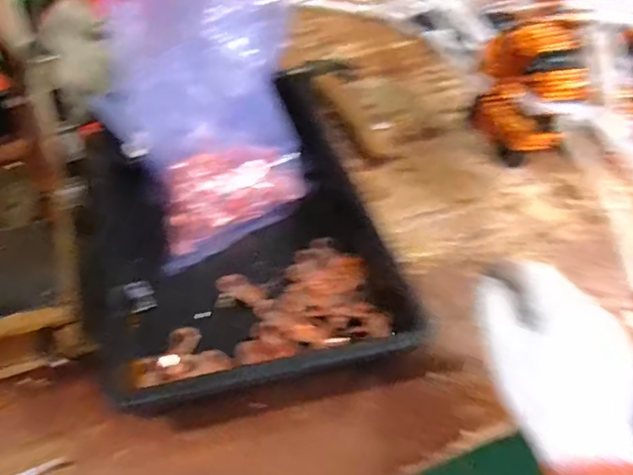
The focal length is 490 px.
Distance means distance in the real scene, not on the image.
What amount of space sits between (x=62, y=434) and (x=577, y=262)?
49.3 cm

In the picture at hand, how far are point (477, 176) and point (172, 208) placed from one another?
359 mm

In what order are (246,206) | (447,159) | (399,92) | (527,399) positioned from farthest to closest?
(399,92) → (447,159) → (246,206) → (527,399)

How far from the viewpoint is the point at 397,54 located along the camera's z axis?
756 millimetres

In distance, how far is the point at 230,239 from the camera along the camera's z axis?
19.34 inches

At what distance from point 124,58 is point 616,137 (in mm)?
554

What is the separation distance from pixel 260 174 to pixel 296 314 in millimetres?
141

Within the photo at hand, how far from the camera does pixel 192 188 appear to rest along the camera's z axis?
0.46 m

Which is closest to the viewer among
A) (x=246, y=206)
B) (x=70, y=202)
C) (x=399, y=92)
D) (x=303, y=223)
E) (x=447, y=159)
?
(x=70, y=202)

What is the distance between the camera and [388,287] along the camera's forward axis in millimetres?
451

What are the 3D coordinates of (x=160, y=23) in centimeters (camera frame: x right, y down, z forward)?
(-15.9, -21.9, 46.6)

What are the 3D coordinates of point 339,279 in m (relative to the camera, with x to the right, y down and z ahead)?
(0.018, 0.037, 0.480)

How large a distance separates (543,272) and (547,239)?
0.633 feet

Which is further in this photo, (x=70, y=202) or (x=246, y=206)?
(x=246, y=206)

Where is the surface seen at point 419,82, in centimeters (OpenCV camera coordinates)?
(14.3, -22.7, 71.9)

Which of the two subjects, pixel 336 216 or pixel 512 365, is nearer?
pixel 512 365

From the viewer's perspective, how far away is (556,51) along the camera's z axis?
53.1 centimetres

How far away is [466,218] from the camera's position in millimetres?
569

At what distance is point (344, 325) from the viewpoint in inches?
17.66

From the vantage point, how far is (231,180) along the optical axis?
0.48 meters

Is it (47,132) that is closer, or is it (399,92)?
(47,132)

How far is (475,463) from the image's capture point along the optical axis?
1.06 m

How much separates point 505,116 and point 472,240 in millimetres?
157
